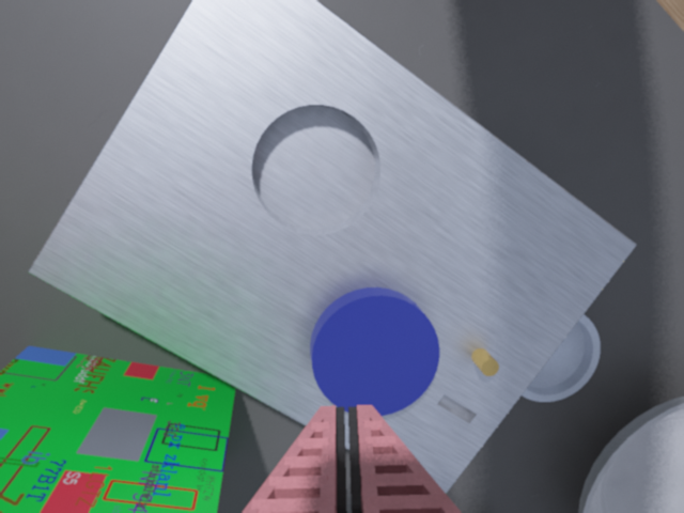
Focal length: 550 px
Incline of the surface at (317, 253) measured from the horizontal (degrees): 0
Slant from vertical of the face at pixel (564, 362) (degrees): 90
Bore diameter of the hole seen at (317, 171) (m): 0.05
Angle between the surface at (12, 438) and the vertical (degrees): 0
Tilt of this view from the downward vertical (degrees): 15
